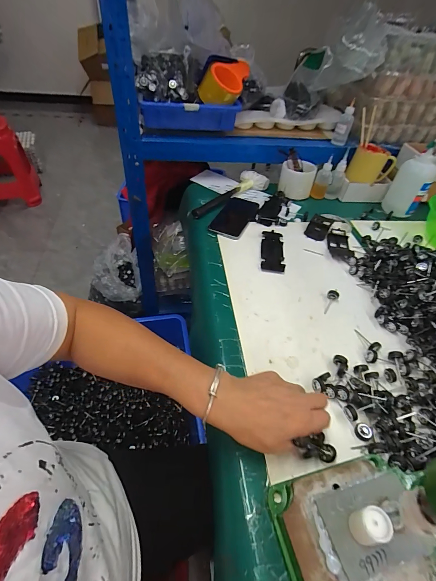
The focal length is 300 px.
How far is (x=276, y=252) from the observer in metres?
0.61

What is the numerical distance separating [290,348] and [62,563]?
349 millimetres

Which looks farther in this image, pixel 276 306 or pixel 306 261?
pixel 306 261

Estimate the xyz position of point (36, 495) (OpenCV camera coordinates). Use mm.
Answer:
(-132, 149, 214)

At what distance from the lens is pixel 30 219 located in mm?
1893

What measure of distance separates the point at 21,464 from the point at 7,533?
0.04m

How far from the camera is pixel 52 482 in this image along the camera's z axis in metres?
0.24

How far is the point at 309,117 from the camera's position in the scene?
82.3cm

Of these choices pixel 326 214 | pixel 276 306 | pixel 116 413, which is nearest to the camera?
pixel 276 306

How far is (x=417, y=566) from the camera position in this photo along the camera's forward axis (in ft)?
0.88

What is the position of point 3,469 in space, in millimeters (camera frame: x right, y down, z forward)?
(-146, 121, 200)

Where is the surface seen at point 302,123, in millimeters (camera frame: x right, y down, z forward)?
(234, -462, 819)

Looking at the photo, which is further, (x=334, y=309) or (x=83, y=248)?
(x=83, y=248)

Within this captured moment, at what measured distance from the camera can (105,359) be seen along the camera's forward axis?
33.4cm

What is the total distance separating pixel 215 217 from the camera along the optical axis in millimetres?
680

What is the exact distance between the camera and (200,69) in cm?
80.0

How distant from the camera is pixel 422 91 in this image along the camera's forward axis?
74.3 centimetres

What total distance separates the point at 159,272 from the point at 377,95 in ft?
2.66

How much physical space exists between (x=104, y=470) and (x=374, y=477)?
357mm

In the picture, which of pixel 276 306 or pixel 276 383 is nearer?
pixel 276 383

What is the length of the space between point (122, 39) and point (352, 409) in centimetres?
79.3

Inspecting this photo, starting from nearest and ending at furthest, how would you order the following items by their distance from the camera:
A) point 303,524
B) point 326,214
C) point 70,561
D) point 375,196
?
point 70,561
point 303,524
point 326,214
point 375,196

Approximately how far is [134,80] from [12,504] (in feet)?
2.60
